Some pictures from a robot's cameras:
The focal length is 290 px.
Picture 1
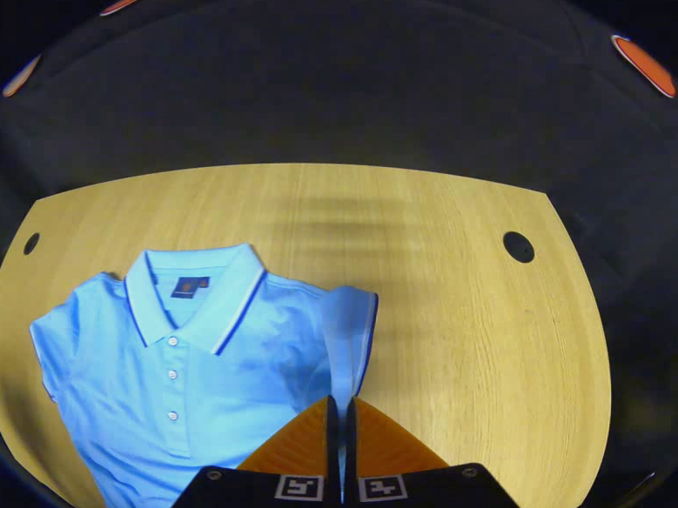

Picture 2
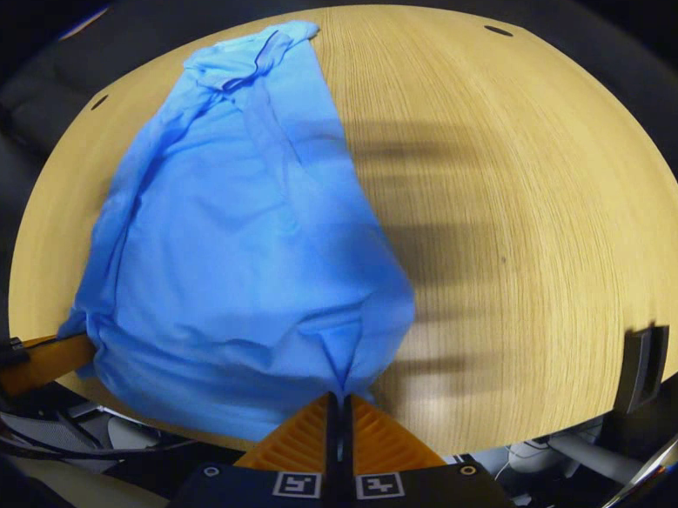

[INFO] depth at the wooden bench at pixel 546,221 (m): 0.146
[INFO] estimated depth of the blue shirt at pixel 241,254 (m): 0.166
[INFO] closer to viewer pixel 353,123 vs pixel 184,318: pixel 184,318
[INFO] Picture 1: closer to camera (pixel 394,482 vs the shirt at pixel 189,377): pixel 394,482
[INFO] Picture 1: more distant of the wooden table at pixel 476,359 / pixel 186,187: pixel 186,187
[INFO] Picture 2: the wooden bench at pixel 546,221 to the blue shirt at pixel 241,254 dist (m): 0.200
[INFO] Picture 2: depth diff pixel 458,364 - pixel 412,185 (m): -0.033
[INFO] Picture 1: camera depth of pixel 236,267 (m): 0.268
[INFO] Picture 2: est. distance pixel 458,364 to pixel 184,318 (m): 0.173
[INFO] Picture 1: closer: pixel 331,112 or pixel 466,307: pixel 466,307
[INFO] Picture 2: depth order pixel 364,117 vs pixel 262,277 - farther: pixel 364,117
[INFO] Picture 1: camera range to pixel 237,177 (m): 0.371
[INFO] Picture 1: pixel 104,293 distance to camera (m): 0.237
